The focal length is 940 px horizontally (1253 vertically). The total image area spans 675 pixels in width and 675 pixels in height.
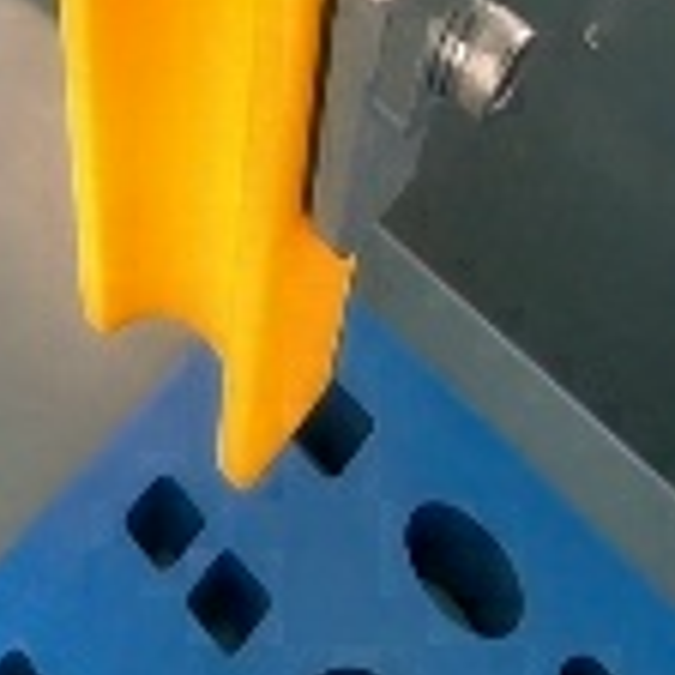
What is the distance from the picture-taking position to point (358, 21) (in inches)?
4.36

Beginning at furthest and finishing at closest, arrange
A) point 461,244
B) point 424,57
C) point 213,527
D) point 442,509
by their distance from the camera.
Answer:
point 461,244
point 442,509
point 213,527
point 424,57

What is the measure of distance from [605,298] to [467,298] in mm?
67

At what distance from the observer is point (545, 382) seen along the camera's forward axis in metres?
0.458

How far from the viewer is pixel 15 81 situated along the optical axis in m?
0.491

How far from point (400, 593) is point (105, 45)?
23.5cm

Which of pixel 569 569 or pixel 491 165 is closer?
pixel 569 569

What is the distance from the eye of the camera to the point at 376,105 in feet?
0.386

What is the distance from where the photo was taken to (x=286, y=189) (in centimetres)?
13.3

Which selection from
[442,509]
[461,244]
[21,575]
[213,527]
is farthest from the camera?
[461,244]

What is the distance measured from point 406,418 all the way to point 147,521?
10.5 centimetres

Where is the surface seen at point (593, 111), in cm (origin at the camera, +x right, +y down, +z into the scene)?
(10.1, -6.9, 39.7)

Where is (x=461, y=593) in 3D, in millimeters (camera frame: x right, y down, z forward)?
(48, 77, 397)

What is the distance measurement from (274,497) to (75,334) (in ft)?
0.426

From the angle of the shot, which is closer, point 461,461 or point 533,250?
point 461,461

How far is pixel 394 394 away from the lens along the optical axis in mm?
384

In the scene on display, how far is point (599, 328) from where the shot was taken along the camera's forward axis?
1.429 ft

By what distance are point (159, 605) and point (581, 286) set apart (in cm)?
21.5

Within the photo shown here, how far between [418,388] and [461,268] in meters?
0.093

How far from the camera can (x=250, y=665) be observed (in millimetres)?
326

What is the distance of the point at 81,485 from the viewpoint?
0.345 metres

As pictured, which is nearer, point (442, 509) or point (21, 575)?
point (21, 575)

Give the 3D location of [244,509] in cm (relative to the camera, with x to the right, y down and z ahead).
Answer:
(-3.5, 4.8, 35.1)
